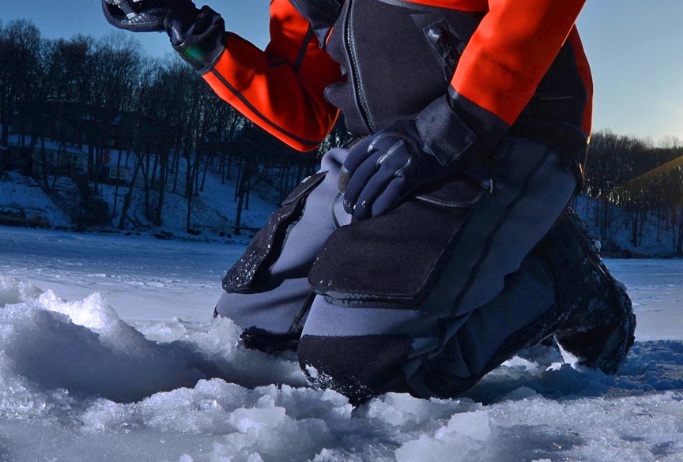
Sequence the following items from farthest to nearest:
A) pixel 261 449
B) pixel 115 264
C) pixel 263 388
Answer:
pixel 115 264
pixel 263 388
pixel 261 449

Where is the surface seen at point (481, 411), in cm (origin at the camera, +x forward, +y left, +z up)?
(122, -23, -30)

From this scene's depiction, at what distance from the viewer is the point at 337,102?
177 cm

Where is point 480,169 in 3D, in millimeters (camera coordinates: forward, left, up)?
(1414, -267, 119)

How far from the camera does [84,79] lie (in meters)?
32.4

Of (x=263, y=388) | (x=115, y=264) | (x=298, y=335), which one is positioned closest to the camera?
(x=263, y=388)

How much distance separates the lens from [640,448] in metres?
1.05

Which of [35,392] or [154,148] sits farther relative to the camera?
[154,148]

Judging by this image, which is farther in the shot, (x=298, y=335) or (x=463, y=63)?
(x=298, y=335)

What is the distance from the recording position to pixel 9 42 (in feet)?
107

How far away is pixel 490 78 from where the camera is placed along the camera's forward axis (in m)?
1.37

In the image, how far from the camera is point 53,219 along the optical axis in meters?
30.7

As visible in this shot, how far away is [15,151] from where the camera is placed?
1337 inches

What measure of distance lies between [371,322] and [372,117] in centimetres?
49

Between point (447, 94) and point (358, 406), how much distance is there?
60cm

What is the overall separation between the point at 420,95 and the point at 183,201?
34.8 m

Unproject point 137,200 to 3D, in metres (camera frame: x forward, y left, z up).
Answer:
(34.43, 9.80, 1.44)

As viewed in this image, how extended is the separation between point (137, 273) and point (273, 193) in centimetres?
3539

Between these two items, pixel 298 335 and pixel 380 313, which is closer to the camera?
pixel 380 313

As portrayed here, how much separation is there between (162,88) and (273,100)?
114 feet

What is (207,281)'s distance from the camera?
4989mm

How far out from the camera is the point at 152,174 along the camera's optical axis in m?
35.2

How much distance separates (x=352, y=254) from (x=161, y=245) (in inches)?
534
